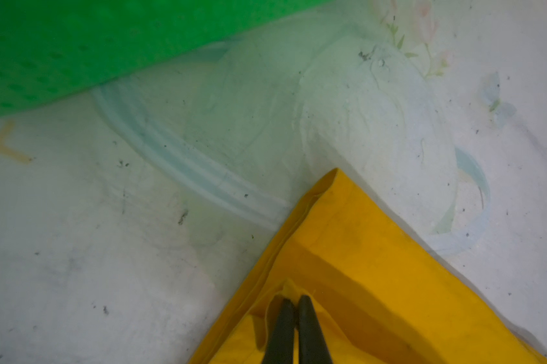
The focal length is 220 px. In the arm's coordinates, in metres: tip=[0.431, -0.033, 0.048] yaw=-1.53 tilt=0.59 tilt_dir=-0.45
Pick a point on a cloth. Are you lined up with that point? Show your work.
Cloth: pixel (412, 329)
Spot straight below the gripper: (281, 288)
Error right in the image ≈ 0.091 m
Error up in the image ≈ -0.037 m
Image right, in the arm's axes = (cos(yaw), sin(yaw)) = (cos(-1.53), sin(-1.53)) = (0.041, -0.999)
Image up, in the arm's axes = (-sin(yaw), cos(yaw)) = (0.999, 0.041)
Move = error right × image right + error up × image up = 0.091 × (0.041, -0.999) + (-0.037) × (0.999, 0.041) = (-0.033, -0.092) m
New position = tip + move = (0.431, -0.033) + (-0.033, -0.092) = (0.398, -0.125) m
Length of the move = √((-0.033)² + (-0.092)²) = 0.098 m
Lined up (within 0.02 m)? 0.098 ≥ 0.02, so no
